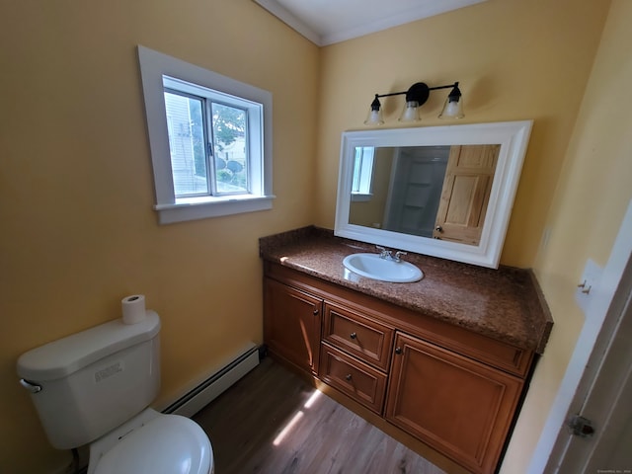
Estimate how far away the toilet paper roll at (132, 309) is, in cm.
103.0
